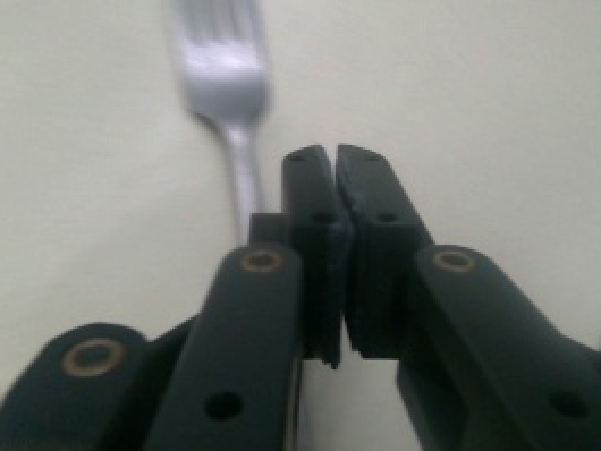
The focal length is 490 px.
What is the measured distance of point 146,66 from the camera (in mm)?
131

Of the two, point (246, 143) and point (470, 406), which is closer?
point (470, 406)

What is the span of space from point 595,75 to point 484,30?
0.040 m

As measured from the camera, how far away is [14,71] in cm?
12.6

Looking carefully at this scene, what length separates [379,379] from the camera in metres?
0.126

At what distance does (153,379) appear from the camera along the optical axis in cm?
6.5

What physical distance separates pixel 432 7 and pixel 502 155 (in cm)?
5.0

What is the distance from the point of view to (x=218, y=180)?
129mm

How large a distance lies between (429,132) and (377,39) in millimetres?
32

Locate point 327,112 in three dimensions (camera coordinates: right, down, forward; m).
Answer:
(0.008, -0.032, 0.138)

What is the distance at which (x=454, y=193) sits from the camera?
0.461 ft

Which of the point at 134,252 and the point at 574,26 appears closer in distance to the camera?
the point at 134,252

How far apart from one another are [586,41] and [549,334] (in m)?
0.135

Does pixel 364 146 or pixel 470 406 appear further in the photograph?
pixel 364 146

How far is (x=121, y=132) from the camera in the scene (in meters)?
0.127

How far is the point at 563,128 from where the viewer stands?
15.2 centimetres

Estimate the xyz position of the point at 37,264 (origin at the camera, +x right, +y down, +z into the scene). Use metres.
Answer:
(-0.063, 0.009, 0.117)
